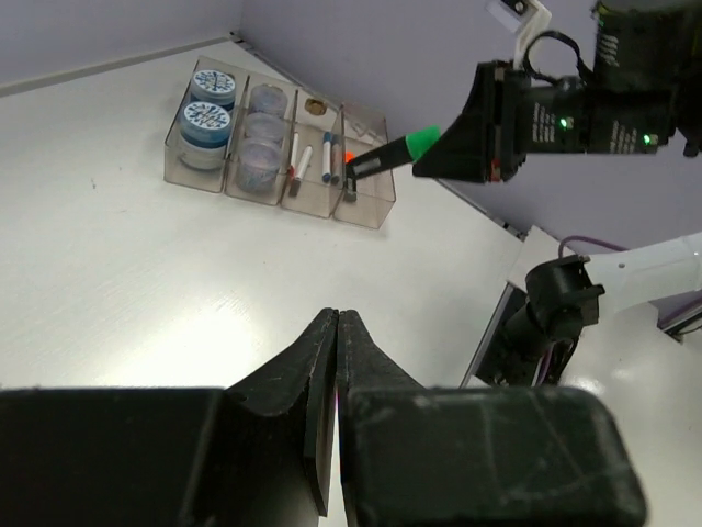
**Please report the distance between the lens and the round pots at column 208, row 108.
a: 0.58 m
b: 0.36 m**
a

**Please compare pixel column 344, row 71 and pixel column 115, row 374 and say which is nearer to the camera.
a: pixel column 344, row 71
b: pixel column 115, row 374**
b

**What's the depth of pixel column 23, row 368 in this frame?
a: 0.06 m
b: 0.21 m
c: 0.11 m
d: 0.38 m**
d

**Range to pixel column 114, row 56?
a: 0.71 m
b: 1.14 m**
a

